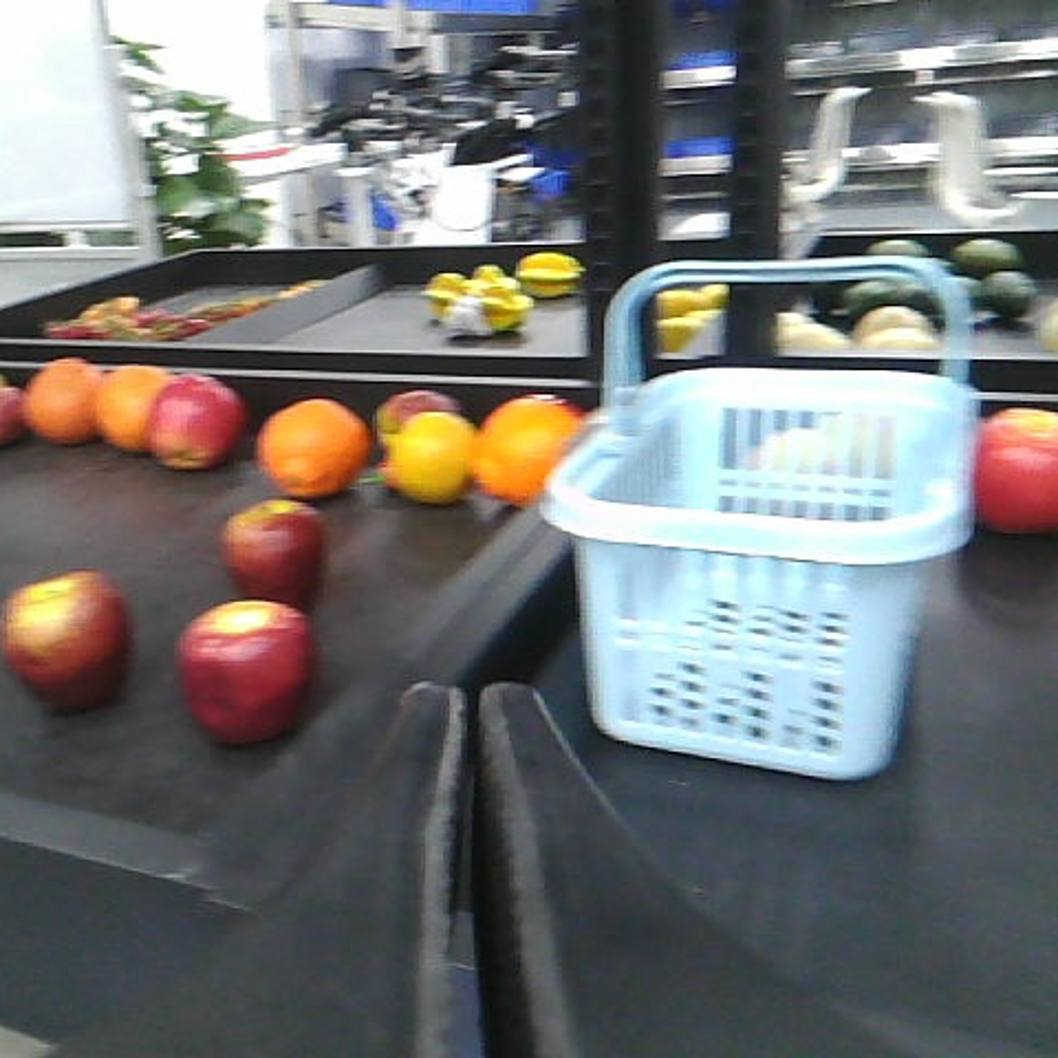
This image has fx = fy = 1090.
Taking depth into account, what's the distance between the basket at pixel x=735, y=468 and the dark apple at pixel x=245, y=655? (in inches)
Around 14.2 in.
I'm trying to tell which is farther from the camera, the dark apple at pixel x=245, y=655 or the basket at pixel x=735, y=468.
The basket.
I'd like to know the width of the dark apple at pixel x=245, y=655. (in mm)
Somewhere near 74 mm.
